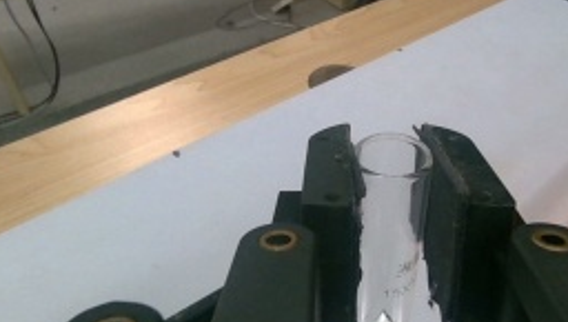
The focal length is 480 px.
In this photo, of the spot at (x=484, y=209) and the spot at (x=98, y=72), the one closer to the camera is the spot at (x=484, y=209).
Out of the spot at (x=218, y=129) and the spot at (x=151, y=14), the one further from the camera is the spot at (x=151, y=14).
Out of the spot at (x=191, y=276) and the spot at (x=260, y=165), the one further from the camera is the spot at (x=260, y=165).
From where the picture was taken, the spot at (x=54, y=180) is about 33 centimetres away.
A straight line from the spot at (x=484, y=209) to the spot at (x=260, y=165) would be 23 centimetres long.
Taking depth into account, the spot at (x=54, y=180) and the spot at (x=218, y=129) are 11 centimetres apart.
